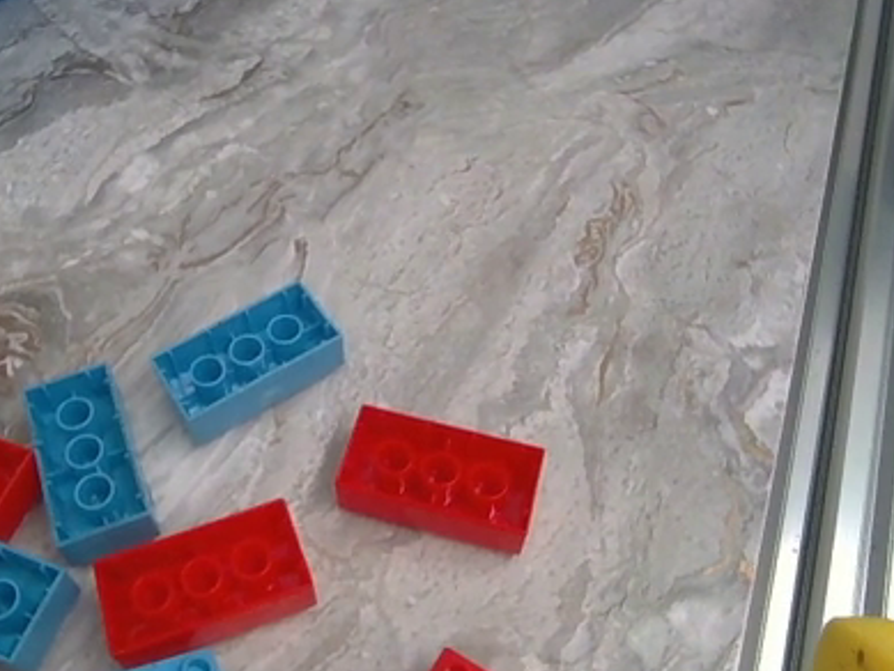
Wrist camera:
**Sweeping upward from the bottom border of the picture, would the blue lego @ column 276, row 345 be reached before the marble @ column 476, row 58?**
yes

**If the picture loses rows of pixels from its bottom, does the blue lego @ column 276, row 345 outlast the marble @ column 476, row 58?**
no

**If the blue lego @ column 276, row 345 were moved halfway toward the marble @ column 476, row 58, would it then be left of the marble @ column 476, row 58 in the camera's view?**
yes

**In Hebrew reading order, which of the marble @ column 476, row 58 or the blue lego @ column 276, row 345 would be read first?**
the marble

